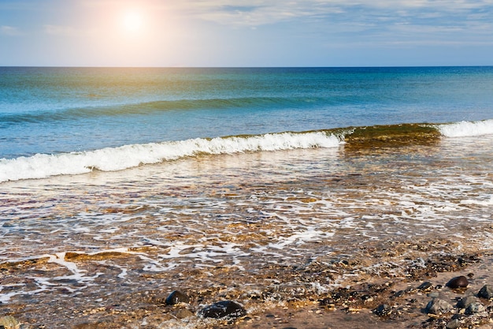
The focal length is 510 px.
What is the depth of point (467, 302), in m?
5.352
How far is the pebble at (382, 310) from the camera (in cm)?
526.2
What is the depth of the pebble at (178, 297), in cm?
553.1
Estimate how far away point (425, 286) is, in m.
5.883
